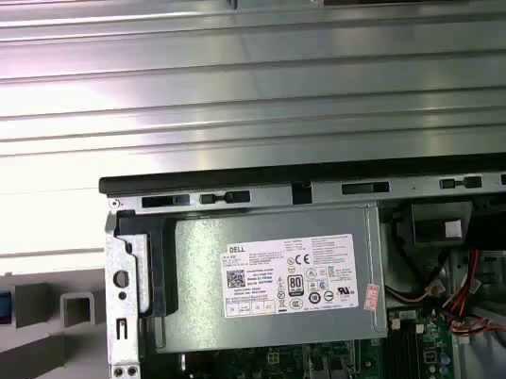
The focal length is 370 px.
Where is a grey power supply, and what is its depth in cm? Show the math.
Pixel: (274, 277)
Opposite edges: (177, 284), (380, 269)
Size in pixels = sqrt((380 - 177)^2 + (284 - 269)^2) = 204 px
Actual size: about 11.8 cm
Depth = focal length * actual size / size in pixels = 370 * 11.8 / 204 = 21.4 cm
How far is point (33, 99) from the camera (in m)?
0.378
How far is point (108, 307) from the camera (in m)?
0.199
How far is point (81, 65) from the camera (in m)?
0.380
